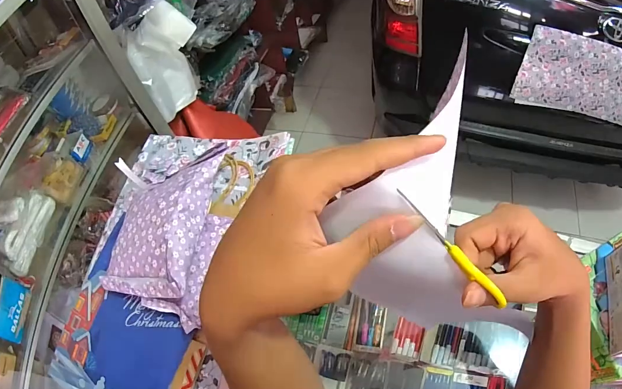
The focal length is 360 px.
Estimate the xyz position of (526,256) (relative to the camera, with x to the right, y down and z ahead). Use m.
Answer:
(0.155, 0.042, 0.225)

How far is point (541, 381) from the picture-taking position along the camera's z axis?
25.2cm

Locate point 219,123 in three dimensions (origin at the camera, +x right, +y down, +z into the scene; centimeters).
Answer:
(-29.6, -22.9, 111.6)

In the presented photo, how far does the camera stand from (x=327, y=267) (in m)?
0.189

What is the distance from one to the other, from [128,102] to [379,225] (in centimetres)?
81.9

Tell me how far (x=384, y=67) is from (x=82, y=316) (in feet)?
3.969

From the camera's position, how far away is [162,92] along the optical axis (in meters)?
0.895

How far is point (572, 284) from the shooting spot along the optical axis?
0.738 feet

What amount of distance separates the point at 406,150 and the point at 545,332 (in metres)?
0.226

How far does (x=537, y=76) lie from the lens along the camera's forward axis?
94.9 cm

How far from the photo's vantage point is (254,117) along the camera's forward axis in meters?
1.748

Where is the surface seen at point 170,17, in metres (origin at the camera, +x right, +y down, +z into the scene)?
(-0.379, -0.459, 0.802)

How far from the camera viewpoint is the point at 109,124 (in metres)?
0.767

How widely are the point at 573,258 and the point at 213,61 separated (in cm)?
161.0

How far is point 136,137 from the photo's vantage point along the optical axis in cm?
105.6

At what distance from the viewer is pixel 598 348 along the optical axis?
11.63 inches
